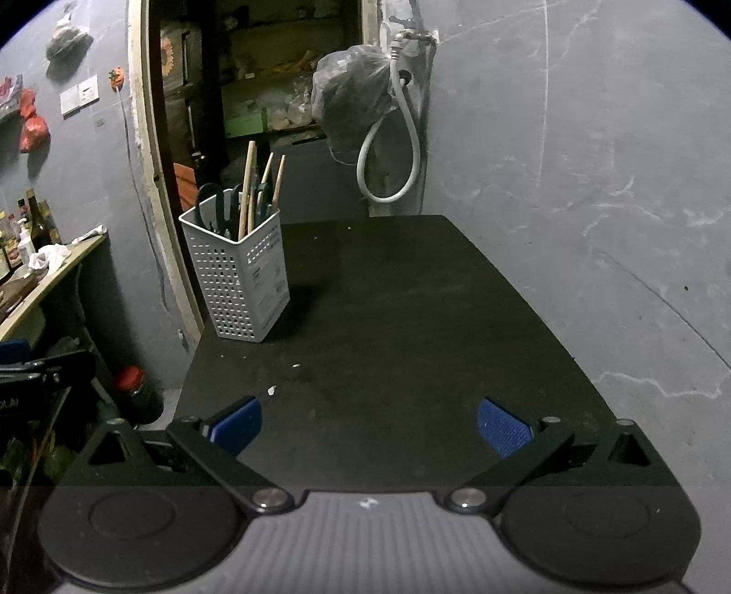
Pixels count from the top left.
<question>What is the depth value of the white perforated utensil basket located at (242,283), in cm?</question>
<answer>37.7 cm</answer>
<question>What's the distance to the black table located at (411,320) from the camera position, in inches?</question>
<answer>18.2 in</answer>
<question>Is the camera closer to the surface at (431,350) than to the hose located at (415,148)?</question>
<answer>yes</answer>
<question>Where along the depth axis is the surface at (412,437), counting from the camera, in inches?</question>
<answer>12.2 in</answer>
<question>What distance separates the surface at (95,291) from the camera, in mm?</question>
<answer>1008 mm</answer>
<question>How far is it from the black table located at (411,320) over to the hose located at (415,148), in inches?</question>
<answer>24.1 in</answer>
